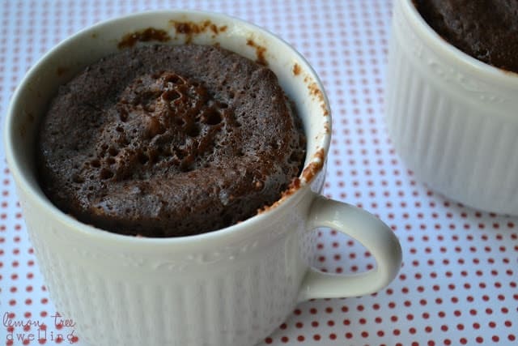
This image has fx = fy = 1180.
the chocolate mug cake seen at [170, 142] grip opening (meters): 0.07
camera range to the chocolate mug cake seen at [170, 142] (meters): 0.33
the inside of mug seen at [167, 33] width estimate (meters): 0.09
